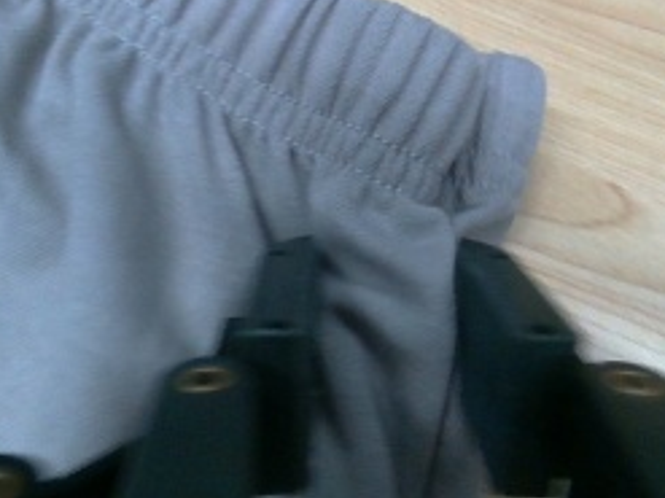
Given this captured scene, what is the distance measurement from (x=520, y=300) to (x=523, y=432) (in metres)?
0.02

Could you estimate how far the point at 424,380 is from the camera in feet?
0.30

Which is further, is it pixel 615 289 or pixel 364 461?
pixel 615 289

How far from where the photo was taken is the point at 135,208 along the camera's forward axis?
10.4 centimetres

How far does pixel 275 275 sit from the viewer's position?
87 millimetres

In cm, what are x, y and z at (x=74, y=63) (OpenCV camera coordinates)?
(-5.7, -4.1, 12.8)

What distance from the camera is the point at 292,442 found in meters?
0.07

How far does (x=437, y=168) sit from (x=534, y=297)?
35 millimetres

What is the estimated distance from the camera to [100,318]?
3.71 inches

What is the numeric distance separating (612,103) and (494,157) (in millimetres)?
50

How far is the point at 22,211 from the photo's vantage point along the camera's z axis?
0.350 ft

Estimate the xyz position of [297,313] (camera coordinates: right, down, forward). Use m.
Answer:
(-0.005, 0.008, 0.076)

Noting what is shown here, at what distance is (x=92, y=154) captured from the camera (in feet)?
0.36

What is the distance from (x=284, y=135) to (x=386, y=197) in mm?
24

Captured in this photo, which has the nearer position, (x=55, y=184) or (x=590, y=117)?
(x=55, y=184)

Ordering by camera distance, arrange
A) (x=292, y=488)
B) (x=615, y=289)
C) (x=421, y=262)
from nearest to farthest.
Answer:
(x=292, y=488) < (x=421, y=262) < (x=615, y=289)

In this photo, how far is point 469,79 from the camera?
11.0 centimetres

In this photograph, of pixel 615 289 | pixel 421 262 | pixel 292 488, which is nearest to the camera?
pixel 292 488

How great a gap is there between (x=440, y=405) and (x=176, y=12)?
0.326ft

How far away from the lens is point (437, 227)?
10.1 centimetres

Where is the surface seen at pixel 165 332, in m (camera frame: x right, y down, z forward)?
(-0.028, 0.014, 0.096)

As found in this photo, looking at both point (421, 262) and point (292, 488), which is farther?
point (421, 262)
